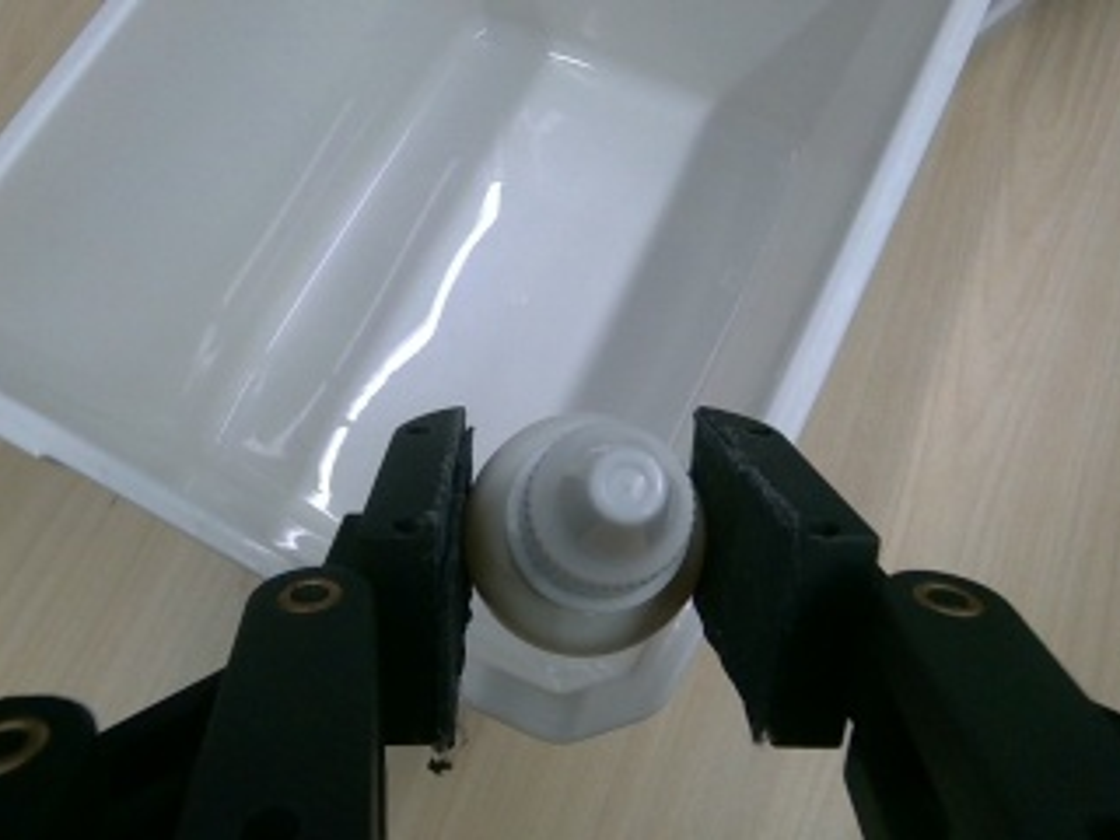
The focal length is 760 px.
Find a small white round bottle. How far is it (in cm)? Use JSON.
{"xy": [586, 526], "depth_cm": 8.0}
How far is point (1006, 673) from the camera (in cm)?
5.9
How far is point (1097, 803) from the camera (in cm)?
4.7
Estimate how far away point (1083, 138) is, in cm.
29.9
